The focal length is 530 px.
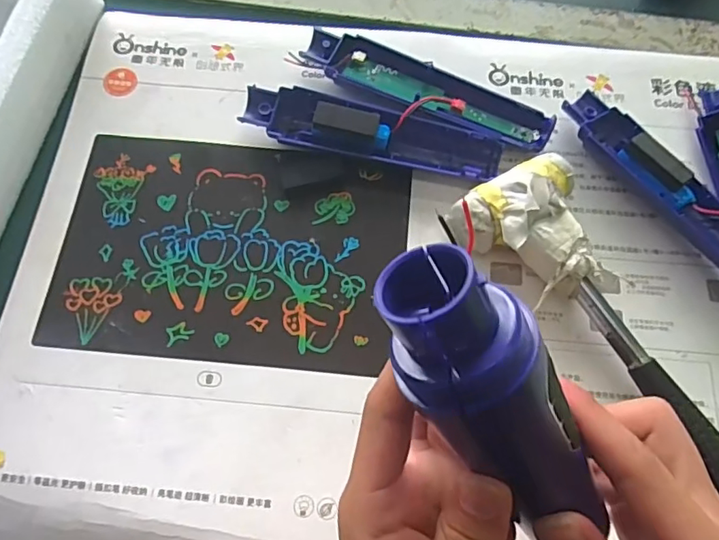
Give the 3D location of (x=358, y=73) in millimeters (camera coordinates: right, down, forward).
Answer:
(-1, -134, 366)

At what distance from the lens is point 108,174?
352 mm

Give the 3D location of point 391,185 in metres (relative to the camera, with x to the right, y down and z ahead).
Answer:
(0.021, -0.055, 0.352)

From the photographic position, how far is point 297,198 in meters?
0.346

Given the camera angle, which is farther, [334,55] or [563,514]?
[334,55]

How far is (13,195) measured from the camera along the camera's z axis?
1.109ft

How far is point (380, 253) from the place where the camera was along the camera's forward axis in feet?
1.095

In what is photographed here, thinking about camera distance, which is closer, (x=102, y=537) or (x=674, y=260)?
(x=102, y=537)

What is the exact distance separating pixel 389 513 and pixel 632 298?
0.734 feet

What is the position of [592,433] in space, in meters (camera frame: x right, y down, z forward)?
(0.079, 0.055, 0.182)

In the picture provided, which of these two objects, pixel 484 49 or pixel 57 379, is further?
pixel 484 49

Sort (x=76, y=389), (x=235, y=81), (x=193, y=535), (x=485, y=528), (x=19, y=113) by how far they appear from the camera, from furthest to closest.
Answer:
(x=235, y=81) → (x=19, y=113) → (x=76, y=389) → (x=193, y=535) → (x=485, y=528)

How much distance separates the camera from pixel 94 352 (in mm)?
310

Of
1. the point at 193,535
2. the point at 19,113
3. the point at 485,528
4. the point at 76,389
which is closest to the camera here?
the point at 485,528

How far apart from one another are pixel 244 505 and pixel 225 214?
0.566ft

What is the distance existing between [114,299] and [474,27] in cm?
31.9

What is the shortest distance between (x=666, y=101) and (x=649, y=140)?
0.059m

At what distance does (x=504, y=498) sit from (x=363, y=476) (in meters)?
0.046

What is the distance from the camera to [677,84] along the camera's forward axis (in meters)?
0.382

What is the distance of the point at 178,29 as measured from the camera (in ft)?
1.297

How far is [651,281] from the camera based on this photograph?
0.329 m

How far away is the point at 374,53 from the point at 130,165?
0.181 m

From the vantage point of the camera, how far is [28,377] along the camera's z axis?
0.304 m
